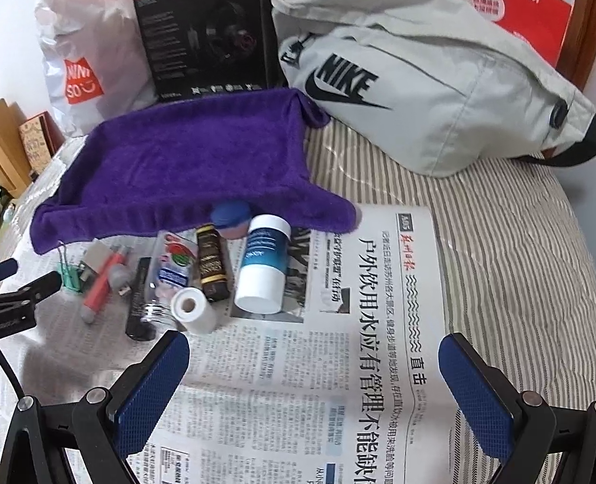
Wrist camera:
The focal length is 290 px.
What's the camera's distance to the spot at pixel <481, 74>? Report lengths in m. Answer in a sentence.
The depth of the spot at pixel <481, 74> is 0.191 m.
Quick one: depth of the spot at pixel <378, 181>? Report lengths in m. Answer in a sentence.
The spot at pixel <378, 181> is at a depth of 0.306 m.
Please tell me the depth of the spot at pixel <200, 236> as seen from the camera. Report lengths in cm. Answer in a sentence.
From where the picture was taken, the spot at pixel <200, 236> is about 26.2 cm away.
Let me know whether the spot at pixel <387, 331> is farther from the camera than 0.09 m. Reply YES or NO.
YES.
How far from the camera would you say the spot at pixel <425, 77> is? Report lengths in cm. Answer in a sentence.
From the lens, the spot at pixel <425, 77> is about 23.1 cm away.
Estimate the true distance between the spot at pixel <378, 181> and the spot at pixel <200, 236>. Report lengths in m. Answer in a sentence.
In the real scene, the spot at pixel <378, 181> and the spot at pixel <200, 236> are separated by 0.193 m, point to point.
